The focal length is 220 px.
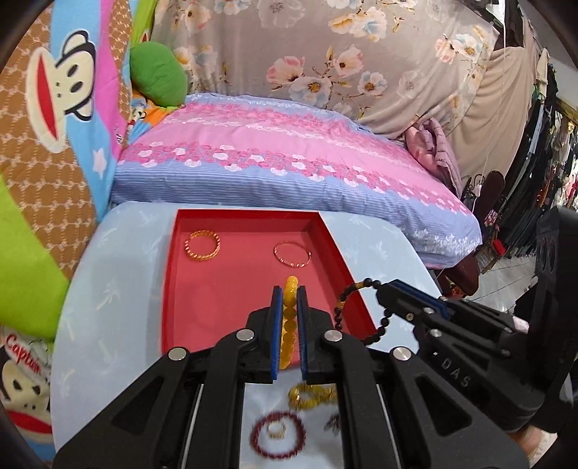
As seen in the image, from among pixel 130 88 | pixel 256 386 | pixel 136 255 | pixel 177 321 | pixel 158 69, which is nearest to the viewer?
pixel 256 386

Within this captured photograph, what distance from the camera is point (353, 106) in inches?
42.10

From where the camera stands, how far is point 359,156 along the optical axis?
74.2cm

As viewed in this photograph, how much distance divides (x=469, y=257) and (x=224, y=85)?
1.73 metres

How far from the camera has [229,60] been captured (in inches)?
31.43

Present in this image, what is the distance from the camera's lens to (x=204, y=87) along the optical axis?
88.7 cm

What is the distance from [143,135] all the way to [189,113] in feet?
0.88

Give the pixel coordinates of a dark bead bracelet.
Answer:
(358,310)

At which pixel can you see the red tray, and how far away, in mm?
(253, 299), 289 mm

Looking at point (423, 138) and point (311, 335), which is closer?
point (311, 335)

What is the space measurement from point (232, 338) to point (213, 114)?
33.28 inches

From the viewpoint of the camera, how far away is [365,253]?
1.337 feet

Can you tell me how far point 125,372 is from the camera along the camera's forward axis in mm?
167

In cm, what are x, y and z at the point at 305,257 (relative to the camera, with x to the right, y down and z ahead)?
(2.7, 3.8, 36.8)

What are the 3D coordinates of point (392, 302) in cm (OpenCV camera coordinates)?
(7.4, 4.8, 14.1)

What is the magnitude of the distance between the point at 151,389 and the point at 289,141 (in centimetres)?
70.0

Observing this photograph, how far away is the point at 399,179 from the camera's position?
699mm

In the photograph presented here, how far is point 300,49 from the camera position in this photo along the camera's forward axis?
78.8 cm

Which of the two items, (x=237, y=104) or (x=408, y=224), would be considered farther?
(x=237, y=104)
